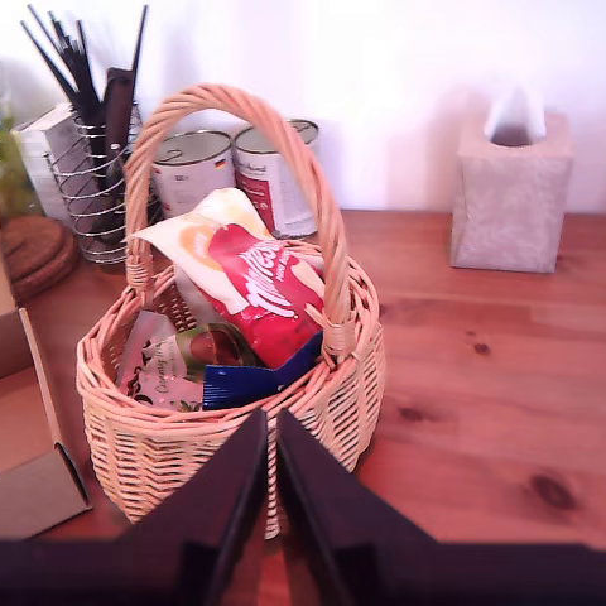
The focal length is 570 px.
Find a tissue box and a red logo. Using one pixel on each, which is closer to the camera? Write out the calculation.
Tissue box: at (513, 190), depth ~ 52.8 cm
Red logo: at (254, 284), depth ~ 35.2 cm
Comparison: 35.2 < 52.8
Closer to the camera: red logo
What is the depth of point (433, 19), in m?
0.584
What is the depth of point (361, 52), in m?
0.623
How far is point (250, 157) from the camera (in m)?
0.633
